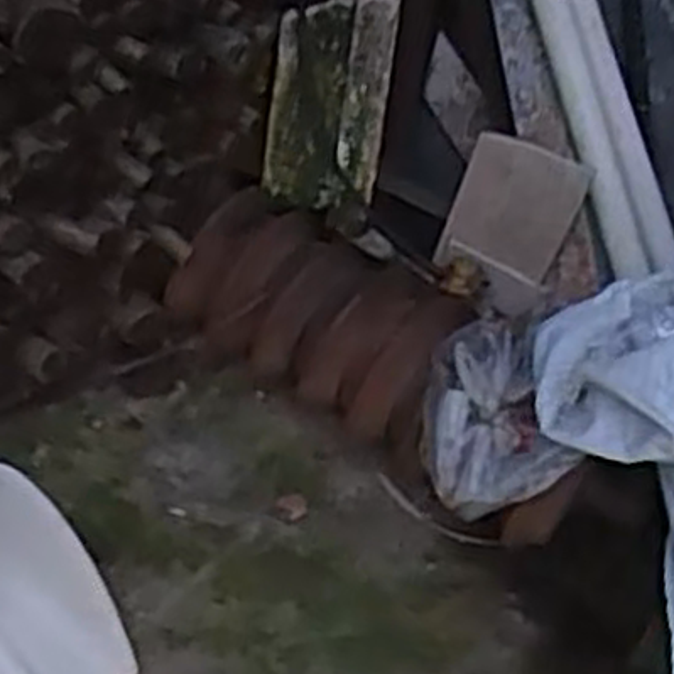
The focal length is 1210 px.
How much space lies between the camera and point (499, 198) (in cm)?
172.6

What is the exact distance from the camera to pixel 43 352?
1.807 m

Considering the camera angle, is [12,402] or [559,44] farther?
[12,402]

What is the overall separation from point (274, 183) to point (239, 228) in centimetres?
9.2

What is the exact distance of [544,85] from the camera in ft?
5.479

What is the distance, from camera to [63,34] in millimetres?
1436

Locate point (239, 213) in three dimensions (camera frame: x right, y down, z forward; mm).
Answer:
(-156, -197, 1905)

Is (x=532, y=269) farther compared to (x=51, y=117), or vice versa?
(x=532, y=269)

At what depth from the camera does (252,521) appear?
1.847 m

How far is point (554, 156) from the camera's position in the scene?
1620 millimetres

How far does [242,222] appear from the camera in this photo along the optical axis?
191.6 centimetres

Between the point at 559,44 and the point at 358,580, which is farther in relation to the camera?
the point at 358,580

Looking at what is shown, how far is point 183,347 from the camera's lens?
6.383 feet

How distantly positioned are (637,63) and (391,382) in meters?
0.607

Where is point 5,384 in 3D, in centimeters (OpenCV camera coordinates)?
(-49.2, 6.8, 179.5)

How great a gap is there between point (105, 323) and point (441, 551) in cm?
62.0

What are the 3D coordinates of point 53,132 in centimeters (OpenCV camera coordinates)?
(-36.5, -26.3, 152.5)

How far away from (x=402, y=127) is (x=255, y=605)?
31.53 inches

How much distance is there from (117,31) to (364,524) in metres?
0.830

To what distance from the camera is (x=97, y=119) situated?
5.097 feet

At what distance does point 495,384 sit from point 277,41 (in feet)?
2.031
